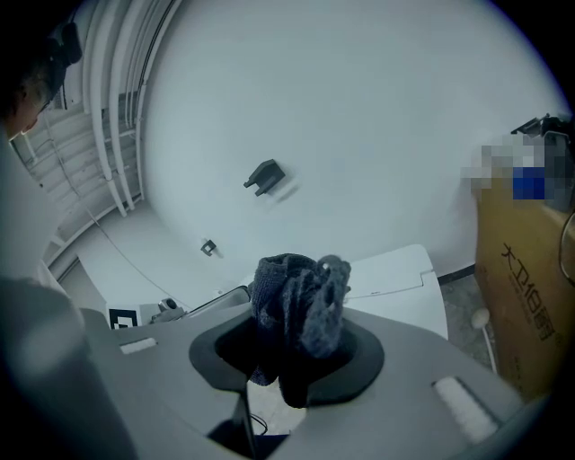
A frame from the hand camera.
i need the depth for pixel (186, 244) 188 centimeters
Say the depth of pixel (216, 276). 205 centimeters
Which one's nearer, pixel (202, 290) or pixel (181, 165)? Pixel (181, 165)
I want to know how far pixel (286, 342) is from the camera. 7 centimeters
